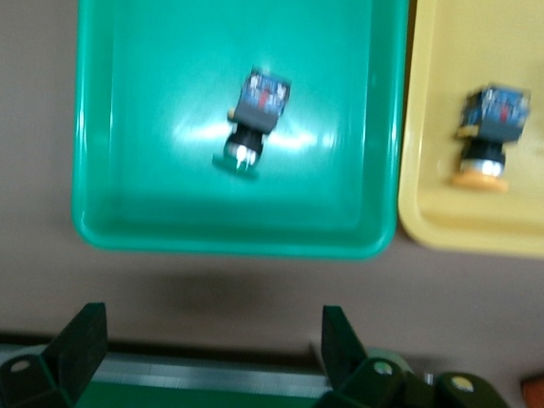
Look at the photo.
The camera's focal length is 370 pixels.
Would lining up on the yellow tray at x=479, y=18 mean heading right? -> Yep.
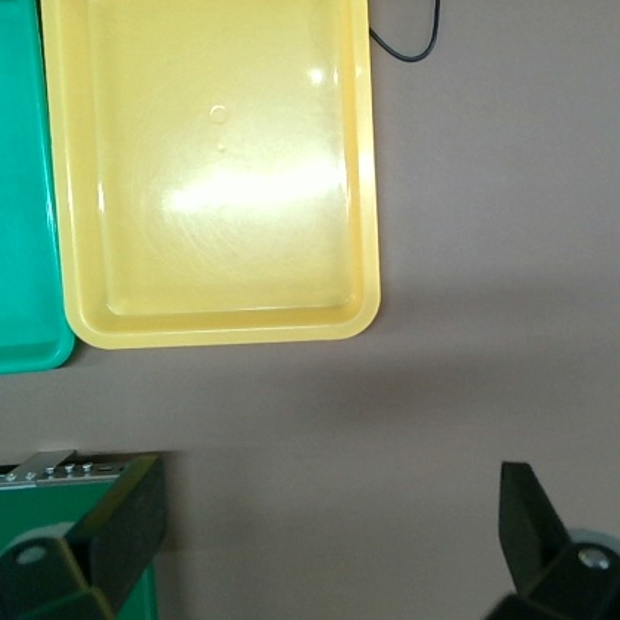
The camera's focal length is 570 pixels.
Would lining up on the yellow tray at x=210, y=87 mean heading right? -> Nope.
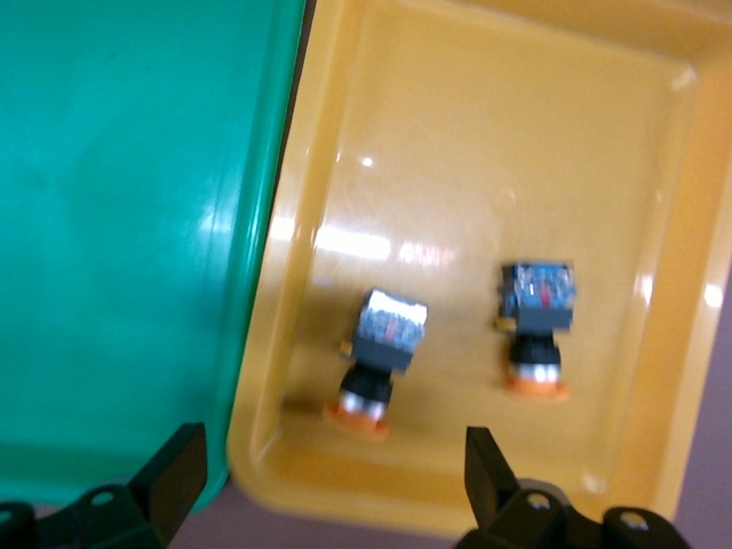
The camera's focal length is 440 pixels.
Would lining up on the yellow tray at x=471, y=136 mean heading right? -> Yep.
